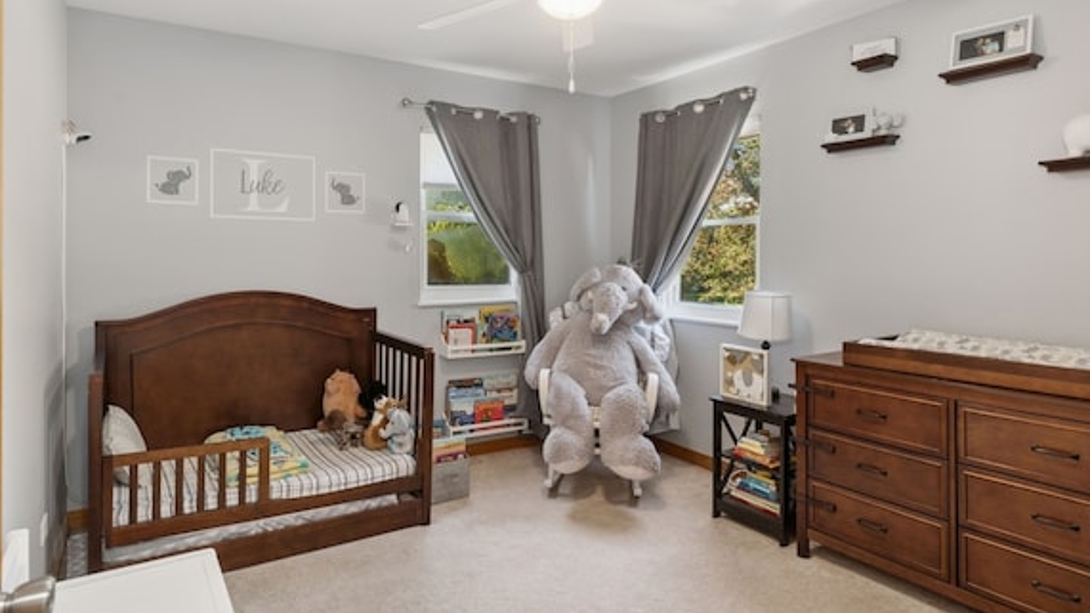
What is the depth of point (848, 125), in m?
3.039
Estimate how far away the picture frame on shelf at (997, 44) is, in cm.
254.1
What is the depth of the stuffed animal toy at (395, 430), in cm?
308.8
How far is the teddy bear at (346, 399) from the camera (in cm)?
337.5
